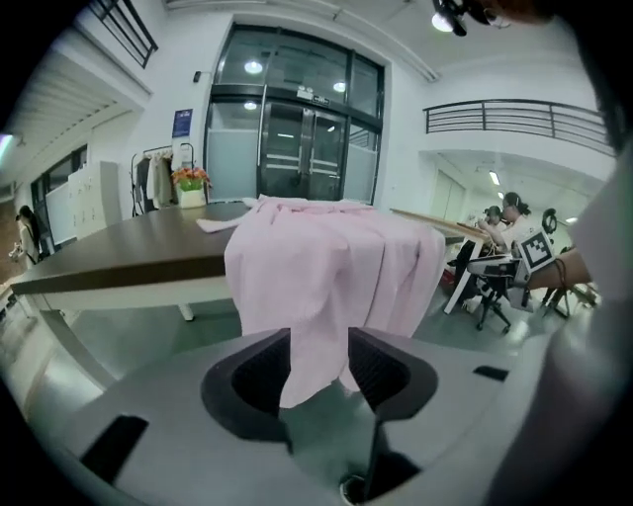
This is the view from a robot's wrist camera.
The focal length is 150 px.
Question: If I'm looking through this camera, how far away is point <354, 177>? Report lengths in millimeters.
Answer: It's roughly 3057 mm from the lens.

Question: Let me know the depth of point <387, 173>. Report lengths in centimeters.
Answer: 292.4 cm, roughly.

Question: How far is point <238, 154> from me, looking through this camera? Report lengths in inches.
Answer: About 82.0 in.

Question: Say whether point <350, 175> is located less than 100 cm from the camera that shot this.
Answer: no

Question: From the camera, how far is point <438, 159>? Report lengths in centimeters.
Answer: 334.4 cm or so.

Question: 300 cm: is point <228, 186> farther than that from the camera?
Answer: no

